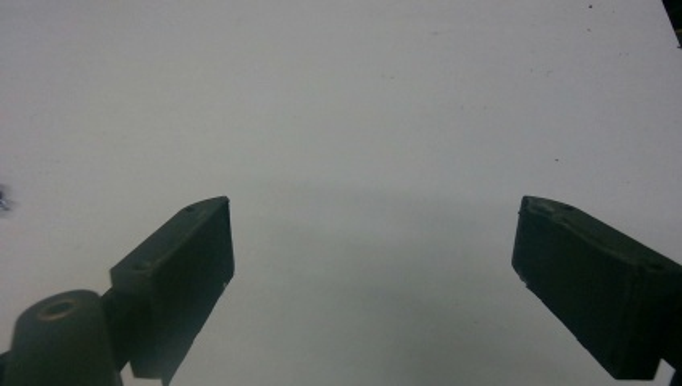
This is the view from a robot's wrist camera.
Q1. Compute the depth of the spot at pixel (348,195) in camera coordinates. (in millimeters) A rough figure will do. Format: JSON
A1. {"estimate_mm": 173}

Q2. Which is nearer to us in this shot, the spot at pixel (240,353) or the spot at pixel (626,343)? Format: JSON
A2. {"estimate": "spot at pixel (626,343)"}

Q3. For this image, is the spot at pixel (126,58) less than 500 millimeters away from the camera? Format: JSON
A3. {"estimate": true}

